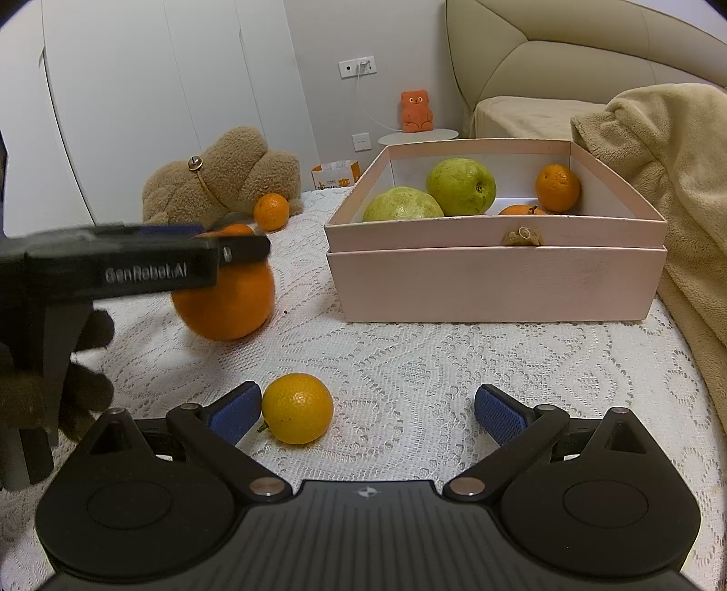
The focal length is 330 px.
How far from the camera would you say the spot at pixel (402, 264) is (centimetres)? 18.3
How far from the camera would you say the spot at pixel (395, 85) is (centimetres)? 134.5
How far from the camera would you say the small yellow-orange citrus at (296, 408) is (centimetres)? 14.1
How far from the camera would you say the pink box at (495, 282) is (centimetres)? 17.5
How far from the camera would you say the spot at pixel (517, 468) is (centimetres)? 6.0
How far from the camera would you say the spot at pixel (361, 370) is (centimetres)? 18.7
